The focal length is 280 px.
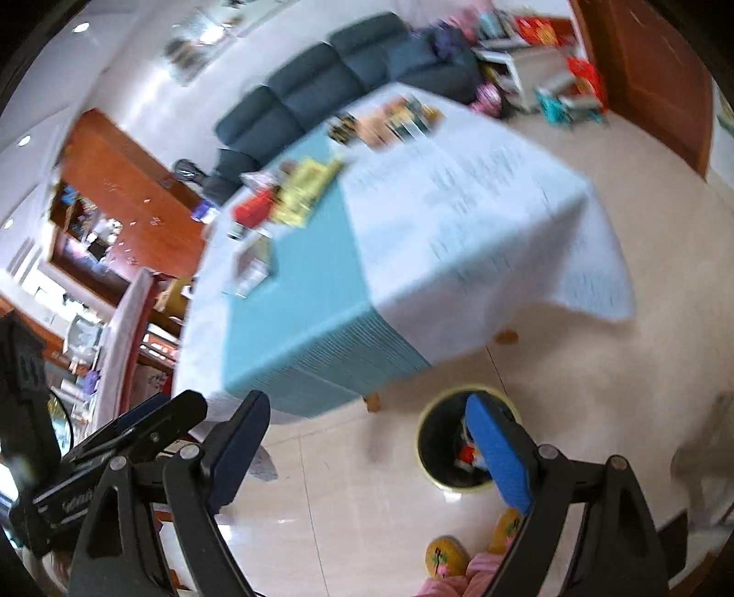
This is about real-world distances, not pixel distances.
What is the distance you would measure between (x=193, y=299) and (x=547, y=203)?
62.8 centimetres

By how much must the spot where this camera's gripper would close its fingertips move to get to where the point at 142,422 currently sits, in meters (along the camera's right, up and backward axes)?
(-0.108, -0.014, 0.035)

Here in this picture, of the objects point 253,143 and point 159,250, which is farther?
point 159,250

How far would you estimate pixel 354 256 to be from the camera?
292 mm

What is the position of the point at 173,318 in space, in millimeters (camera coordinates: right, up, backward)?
(-1237, -13, -1470)

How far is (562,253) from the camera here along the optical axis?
24.0cm

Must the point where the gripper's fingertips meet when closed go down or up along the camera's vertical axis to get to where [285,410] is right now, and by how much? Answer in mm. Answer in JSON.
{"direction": "down", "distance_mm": 106}

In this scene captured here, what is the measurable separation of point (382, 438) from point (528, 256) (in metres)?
0.78

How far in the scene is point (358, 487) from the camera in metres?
0.80

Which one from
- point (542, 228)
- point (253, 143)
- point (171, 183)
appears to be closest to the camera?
point (542, 228)

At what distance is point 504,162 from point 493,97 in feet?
4.94

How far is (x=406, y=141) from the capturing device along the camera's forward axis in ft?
1.19

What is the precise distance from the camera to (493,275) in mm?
237

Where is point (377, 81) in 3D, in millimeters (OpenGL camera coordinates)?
(67, 1729, -1525)

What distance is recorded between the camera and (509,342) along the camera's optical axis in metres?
0.78

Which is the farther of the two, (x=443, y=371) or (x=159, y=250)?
(x=159, y=250)

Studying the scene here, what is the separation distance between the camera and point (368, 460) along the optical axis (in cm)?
83.6

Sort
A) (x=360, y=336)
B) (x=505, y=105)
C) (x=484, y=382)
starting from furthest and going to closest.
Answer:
1. (x=505, y=105)
2. (x=484, y=382)
3. (x=360, y=336)

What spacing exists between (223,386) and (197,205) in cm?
265.2

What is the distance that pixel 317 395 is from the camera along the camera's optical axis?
1.207 ft

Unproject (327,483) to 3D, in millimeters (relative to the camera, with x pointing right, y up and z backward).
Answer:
(-143, -593, -862)

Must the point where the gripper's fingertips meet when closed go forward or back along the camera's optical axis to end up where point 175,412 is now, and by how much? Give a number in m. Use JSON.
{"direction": "back", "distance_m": 0.020}

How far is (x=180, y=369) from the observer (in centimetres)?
41.5

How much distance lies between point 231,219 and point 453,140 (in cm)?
57.3

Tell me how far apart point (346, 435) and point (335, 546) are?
42.6 cm

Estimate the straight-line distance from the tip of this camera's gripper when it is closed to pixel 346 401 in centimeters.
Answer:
29.2

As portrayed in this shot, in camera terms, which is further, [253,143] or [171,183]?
[171,183]
